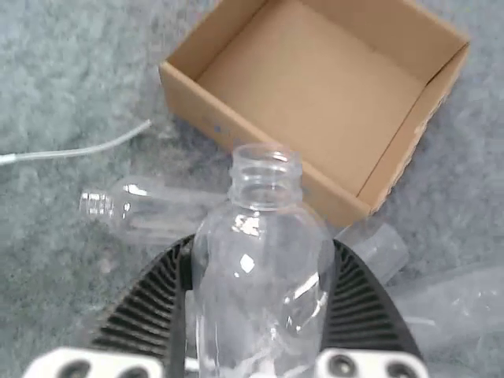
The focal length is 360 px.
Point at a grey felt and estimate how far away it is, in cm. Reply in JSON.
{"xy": [79, 82], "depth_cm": 27.1}
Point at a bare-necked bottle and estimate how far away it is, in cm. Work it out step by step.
Position in the image: (263, 253)
Edges: (193, 261), (334, 261)
Apparent span = 334 - 193 = 141 px
Real span ≈ 4.8 cm
Distance from the camera = focal length · real span / apparent span = 360 · 4.8 / 141 = 12.3 cm
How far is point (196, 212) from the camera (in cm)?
24.7
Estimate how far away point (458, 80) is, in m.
0.295
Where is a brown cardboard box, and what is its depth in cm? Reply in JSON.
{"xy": [339, 80], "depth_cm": 28.6}
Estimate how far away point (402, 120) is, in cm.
27.8
